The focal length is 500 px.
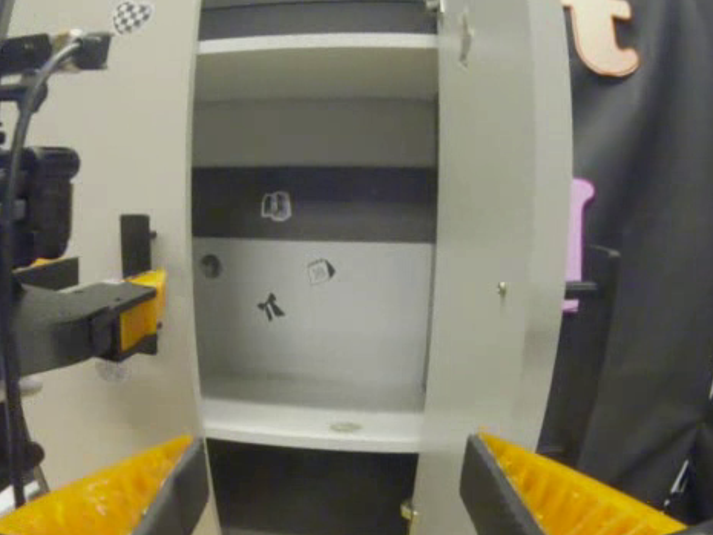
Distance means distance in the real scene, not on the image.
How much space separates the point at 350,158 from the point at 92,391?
522mm

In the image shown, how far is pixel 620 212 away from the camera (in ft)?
3.136

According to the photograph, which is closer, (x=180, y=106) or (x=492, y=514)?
(x=492, y=514)

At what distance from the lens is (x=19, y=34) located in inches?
16.01

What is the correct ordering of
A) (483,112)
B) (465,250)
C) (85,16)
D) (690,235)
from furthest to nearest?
(690,235) → (85,16) → (465,250) → (483,112)

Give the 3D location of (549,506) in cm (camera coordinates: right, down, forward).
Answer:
(5.0, 6.9, 10.4)

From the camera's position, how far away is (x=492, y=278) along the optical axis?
0.245 metres

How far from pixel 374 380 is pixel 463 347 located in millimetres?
532

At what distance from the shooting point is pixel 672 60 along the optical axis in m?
0.895

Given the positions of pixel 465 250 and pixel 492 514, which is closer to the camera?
pixel 492 514

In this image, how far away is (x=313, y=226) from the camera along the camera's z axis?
0.780m

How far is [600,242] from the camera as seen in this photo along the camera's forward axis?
966 millimetres

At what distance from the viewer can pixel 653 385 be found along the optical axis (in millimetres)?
1002

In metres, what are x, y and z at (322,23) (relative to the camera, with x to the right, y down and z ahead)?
(-0.048, -0.428, 0.674)

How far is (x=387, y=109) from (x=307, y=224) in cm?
24.2

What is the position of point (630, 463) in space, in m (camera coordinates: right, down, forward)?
(0.724, 0.583, 1.047)

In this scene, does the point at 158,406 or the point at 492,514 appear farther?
the point at 158,406

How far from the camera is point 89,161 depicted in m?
0.428

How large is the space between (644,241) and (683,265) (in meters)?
0.126

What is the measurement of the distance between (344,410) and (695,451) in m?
1.038

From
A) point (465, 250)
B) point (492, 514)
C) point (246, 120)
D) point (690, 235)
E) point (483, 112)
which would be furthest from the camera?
point (690, 235)

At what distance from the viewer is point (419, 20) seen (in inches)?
26.22

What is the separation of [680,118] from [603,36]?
10.95 inches
